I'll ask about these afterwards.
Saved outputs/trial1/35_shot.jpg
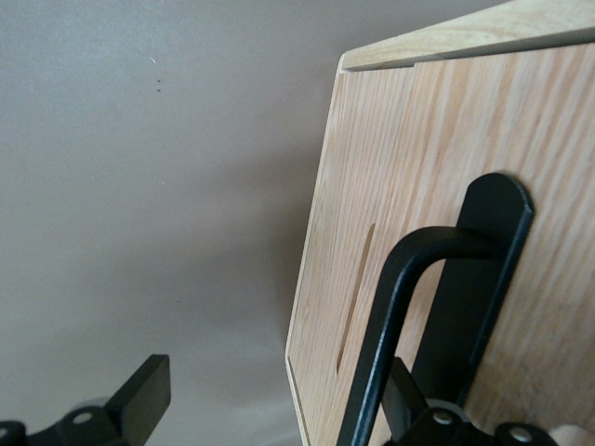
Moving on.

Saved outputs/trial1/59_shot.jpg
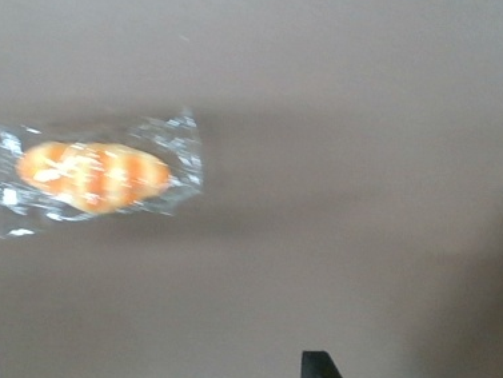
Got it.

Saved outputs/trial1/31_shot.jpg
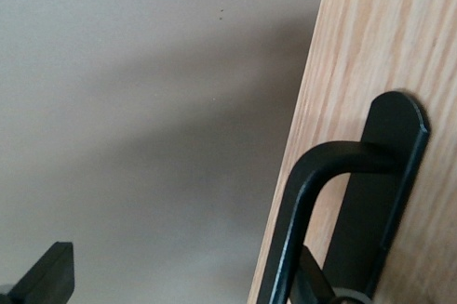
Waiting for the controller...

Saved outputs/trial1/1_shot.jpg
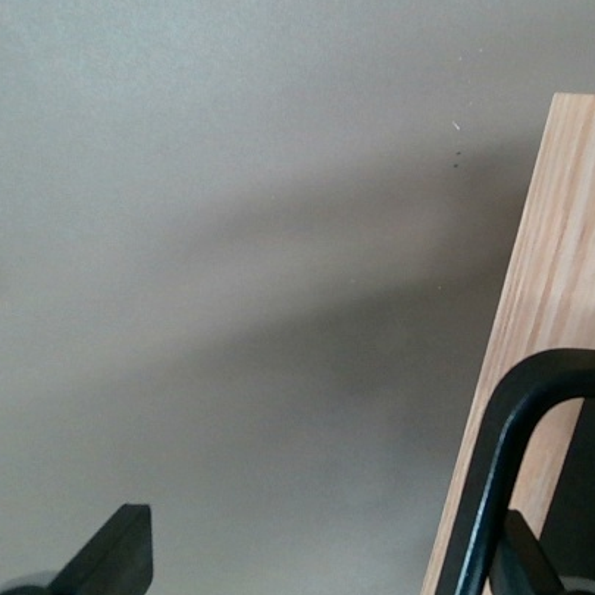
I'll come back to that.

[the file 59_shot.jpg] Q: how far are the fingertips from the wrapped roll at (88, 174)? 11.7 inches.
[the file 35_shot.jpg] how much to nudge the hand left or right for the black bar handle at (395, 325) Right 1.7 inches.
